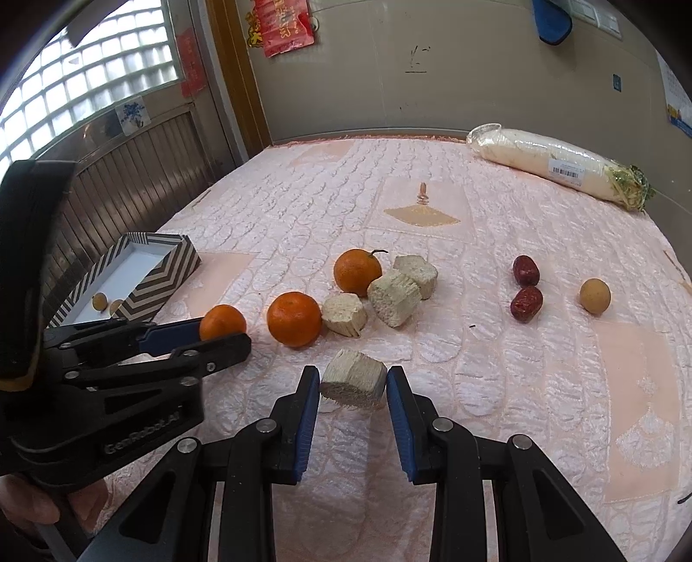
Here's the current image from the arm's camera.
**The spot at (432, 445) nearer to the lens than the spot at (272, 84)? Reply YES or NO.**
YES

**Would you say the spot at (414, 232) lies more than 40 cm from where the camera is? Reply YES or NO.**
NO

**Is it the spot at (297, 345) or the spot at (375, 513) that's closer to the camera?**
the spot at (375, 513)

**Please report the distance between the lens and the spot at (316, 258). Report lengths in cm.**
around 22.5 cm

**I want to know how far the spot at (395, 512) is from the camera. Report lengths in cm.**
around 9.5 cm

